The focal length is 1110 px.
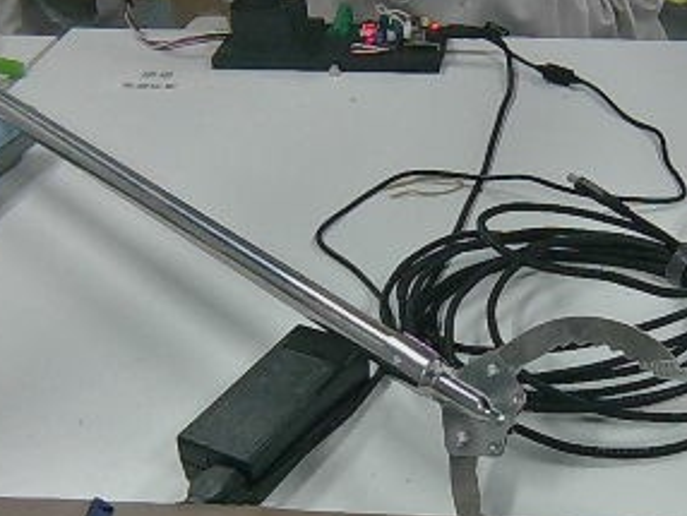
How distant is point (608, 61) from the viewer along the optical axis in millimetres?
962

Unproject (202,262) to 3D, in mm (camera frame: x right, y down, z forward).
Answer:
(-88, 4, 730)

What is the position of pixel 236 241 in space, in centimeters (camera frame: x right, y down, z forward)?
(-5.9, -0.9, 64.6)

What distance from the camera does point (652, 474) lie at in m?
0.527

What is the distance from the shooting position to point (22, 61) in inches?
41.03

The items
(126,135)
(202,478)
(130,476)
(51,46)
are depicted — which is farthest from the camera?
(51,46)

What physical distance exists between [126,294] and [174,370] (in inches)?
3.57

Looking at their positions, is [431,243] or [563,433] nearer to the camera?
[563,433]

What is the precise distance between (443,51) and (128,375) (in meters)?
0.464

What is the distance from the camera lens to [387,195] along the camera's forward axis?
0.790 metres

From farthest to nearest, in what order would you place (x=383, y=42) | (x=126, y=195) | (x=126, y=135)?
(x=383, y=42) → (x=126, y=135) → (x=126, y=195)

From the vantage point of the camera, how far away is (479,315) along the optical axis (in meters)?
0.646

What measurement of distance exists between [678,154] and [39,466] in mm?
492

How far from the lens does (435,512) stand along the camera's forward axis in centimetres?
51.7

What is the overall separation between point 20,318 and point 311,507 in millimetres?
252

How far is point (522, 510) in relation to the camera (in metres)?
0.514

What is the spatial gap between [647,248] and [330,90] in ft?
1.179

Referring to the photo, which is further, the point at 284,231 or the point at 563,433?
the point at 284,231

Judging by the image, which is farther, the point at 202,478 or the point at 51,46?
the point at 51,46

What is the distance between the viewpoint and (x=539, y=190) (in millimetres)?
777

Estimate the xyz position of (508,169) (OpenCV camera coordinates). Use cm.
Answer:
(11.9, -6.5, 80.9)

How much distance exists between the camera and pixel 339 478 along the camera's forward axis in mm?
542

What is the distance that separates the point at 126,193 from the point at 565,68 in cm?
40.0
